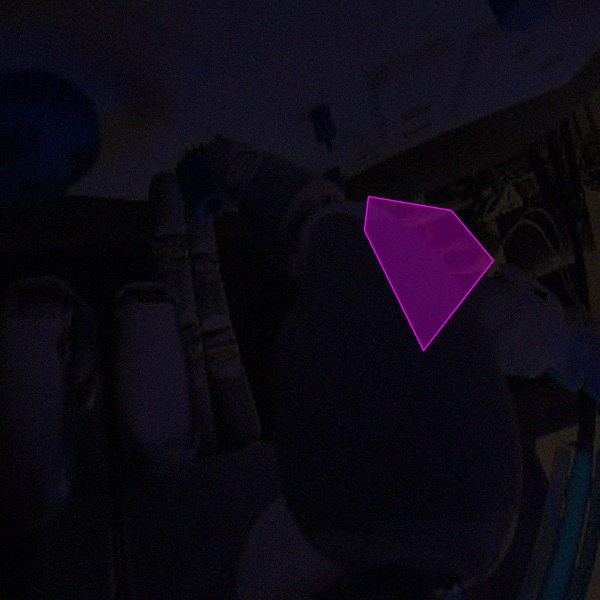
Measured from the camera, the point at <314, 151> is 213 millimeters away.
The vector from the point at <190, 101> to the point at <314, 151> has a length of 123 millimeters.
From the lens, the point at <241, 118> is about 138 millimeters away.
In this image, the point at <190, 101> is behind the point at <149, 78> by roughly 24 millimeters.
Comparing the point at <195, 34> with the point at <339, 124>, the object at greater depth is the point at <339, 124>.
